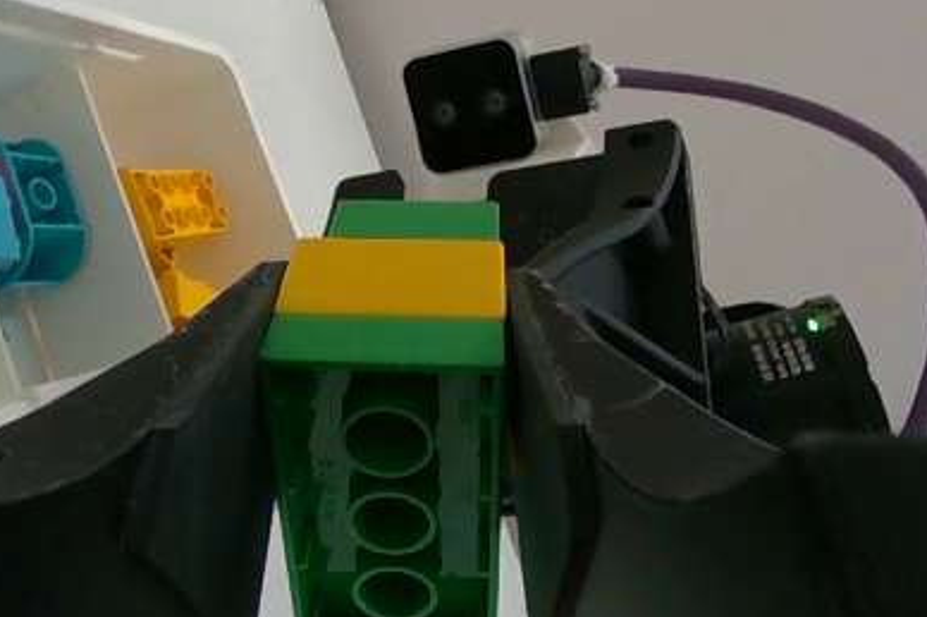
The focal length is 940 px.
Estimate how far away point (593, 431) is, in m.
0.082
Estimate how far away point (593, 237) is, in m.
0.212
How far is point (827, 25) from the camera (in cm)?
82.2
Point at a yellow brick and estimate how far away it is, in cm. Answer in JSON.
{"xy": [338, 276], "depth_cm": 13.4}
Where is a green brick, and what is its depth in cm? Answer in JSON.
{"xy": [359, 218], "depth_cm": 16.1}
